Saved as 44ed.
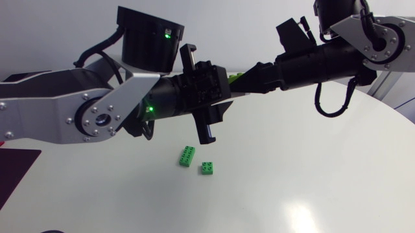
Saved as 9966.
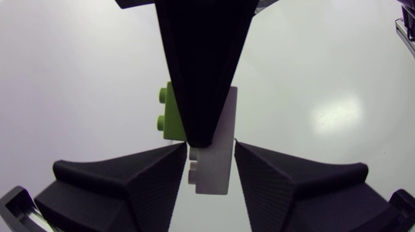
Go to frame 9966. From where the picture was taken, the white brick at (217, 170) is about 9.1cm away.
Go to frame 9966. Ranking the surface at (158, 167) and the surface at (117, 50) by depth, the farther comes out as the surface at (117, 50).
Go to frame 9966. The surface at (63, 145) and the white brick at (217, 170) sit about 61.8cm from each other.
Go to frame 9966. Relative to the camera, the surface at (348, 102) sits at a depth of 26.3cm.
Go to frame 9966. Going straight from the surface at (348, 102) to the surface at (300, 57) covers 21.2cm.
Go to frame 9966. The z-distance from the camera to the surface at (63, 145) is 44.7cm.
